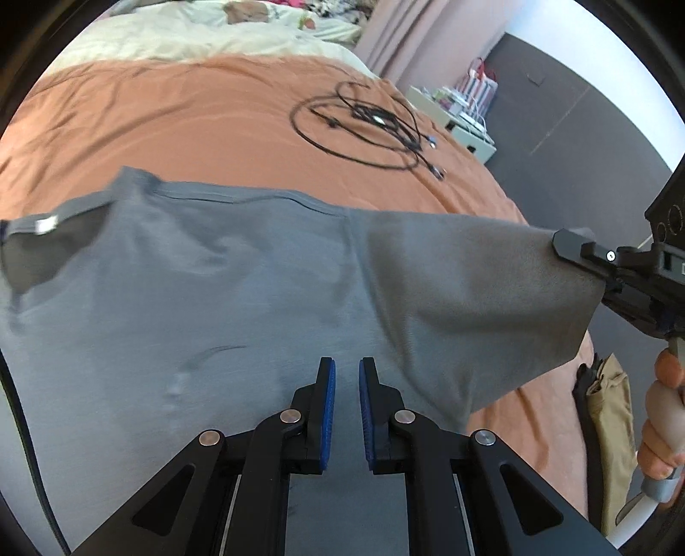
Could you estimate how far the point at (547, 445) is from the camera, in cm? Approx. 19.1 cm.
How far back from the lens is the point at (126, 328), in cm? Approx. 11.1 cm.
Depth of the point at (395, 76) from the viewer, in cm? Approx. 91.0 cm.
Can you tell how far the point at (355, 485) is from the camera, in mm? Approx. 124 mm.
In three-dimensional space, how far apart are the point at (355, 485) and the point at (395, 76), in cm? Approx. 141.2 cm.
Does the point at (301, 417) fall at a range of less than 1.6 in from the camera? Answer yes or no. No.
